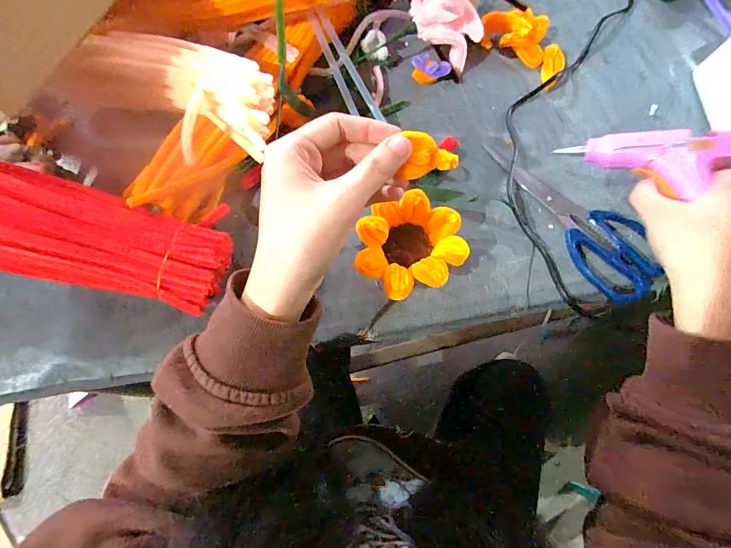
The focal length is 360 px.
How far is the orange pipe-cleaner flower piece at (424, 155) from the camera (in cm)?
22.4
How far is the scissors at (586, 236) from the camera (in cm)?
31.9
